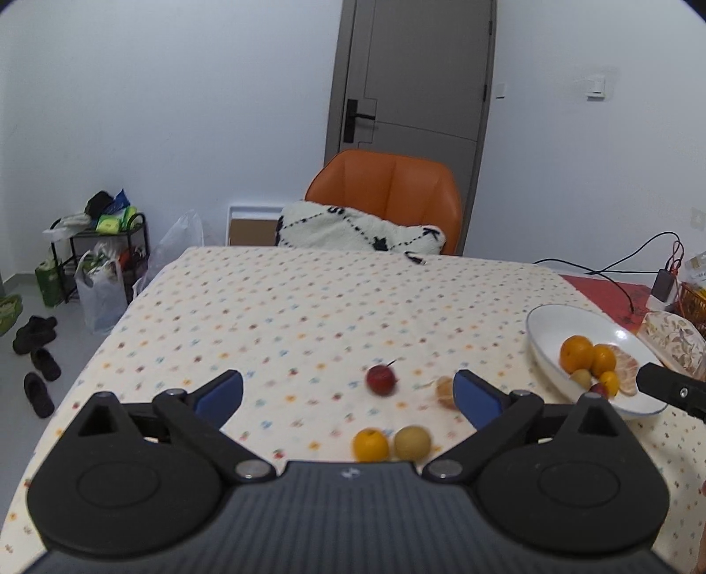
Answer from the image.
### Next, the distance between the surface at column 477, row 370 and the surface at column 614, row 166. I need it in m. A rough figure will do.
1.06

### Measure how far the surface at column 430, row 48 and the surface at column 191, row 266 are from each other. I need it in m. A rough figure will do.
1.72

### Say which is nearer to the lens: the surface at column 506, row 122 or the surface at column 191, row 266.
surface at column 191, row 266

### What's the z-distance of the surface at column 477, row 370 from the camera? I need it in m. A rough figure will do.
0.31

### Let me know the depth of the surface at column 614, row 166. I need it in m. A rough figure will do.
0.79

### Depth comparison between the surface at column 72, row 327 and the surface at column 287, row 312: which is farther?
surface at column 72, row 327

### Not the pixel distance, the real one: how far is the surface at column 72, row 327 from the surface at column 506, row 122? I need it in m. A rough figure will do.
2.62

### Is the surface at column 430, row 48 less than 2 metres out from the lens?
yes

